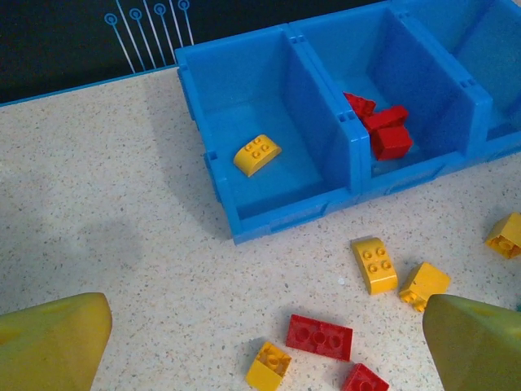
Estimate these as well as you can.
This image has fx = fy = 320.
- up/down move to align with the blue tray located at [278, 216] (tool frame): down: 103 mm
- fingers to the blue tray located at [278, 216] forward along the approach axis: 228 mm
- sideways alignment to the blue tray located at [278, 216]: right: 13 mm
